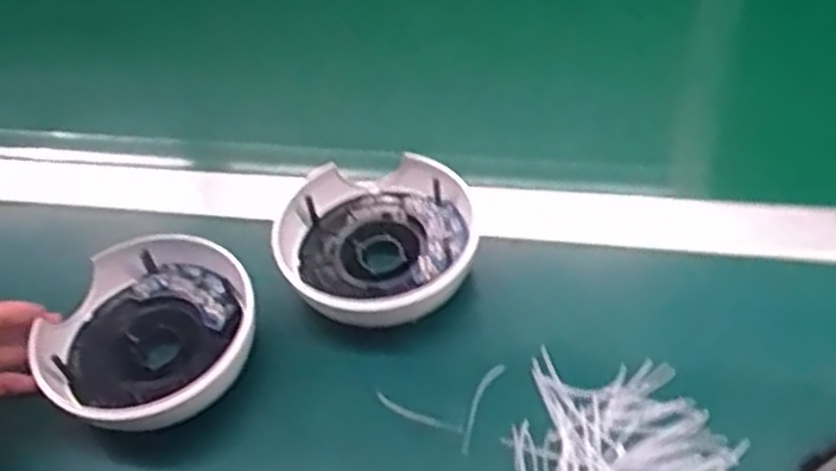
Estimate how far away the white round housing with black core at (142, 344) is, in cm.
45.6
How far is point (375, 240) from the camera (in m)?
0.47
